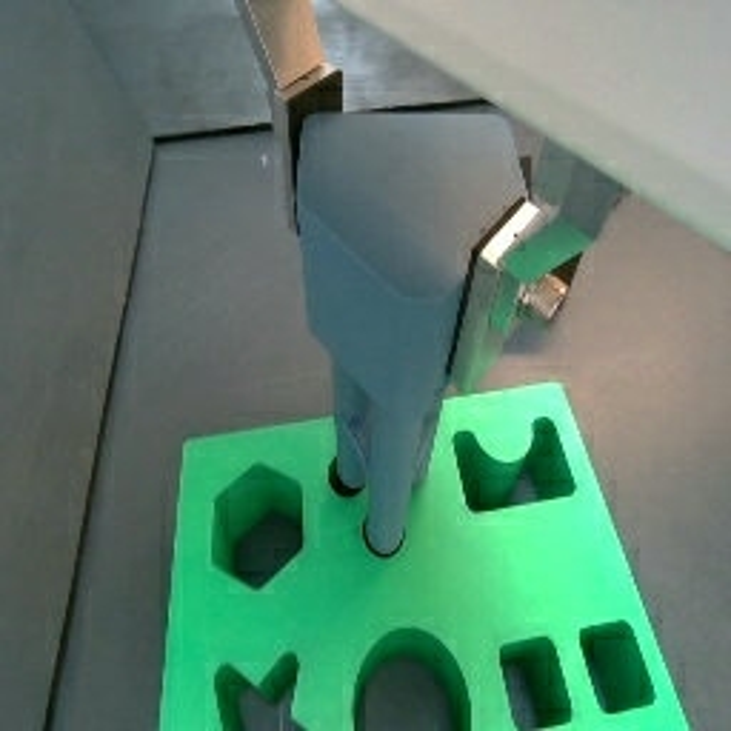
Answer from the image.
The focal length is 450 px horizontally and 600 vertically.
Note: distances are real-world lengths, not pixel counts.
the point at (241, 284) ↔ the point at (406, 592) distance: 25.0 cm
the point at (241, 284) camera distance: 38.7 cm
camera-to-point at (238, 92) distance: 48.3 cm
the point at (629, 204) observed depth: 42.5 cm
